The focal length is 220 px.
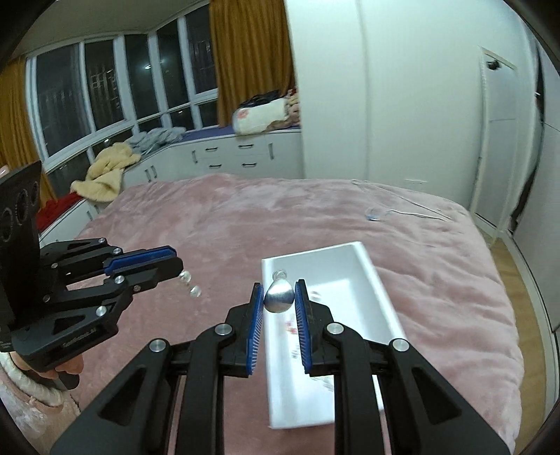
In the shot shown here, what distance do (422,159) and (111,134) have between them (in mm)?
2853

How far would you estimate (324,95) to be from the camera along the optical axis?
0.99 meters

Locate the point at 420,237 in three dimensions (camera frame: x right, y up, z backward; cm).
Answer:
(37.9, -1.2, -48.8)

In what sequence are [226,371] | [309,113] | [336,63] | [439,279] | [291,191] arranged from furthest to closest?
[309,113], [336,63], [291,191], [439,279], [226,371]

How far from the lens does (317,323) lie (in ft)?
0.28

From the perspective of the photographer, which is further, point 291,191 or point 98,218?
point 98,218

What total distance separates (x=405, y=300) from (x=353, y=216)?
0.29m

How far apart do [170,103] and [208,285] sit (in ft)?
9.33

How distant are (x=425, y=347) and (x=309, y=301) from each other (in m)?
0.33

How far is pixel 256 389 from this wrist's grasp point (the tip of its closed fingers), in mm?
270

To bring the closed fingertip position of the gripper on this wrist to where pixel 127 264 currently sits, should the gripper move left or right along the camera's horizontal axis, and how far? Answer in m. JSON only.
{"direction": "left", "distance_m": 0.115}

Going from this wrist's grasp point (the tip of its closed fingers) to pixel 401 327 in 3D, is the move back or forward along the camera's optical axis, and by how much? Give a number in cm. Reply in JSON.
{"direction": "forward", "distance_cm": 18.6}

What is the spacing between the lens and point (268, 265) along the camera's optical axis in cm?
38.0

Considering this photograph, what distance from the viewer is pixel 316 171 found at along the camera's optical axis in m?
1.29

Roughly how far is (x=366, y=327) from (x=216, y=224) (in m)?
0.49

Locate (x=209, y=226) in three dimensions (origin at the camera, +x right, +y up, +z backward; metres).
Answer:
(-0.210, 0.018, -0.618)

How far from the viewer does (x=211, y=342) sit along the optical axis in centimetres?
7.1

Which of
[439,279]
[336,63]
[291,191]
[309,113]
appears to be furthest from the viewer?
[309,113]

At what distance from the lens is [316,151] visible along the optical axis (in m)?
1.21

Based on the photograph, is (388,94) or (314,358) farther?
(388,94)

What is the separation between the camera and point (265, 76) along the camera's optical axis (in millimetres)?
1693

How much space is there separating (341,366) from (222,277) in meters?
0.45

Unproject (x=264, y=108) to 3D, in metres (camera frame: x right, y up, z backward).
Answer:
(-0.114, 0.929, -1.419)

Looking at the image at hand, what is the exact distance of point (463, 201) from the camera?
108.6 cm

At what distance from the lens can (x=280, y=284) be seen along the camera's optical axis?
4.76 inches

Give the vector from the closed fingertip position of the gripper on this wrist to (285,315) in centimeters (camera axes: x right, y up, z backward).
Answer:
(0.9, -12.4, -26.8)

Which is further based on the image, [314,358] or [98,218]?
[98,218]
